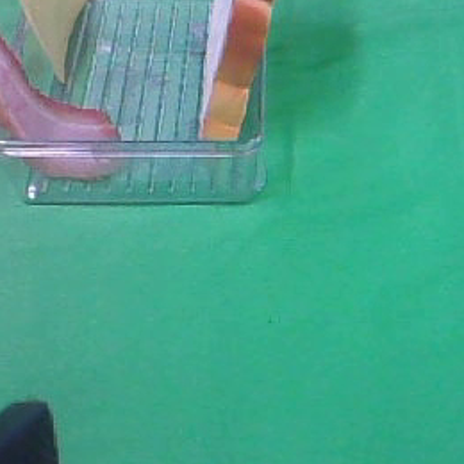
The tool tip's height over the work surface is 243 millimetres.
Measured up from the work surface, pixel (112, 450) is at 0 millimetres.
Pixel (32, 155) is 30 millimetres above the work surface.
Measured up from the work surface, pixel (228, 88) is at 43 millimetres.
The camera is 356 millimetres above the work surface.
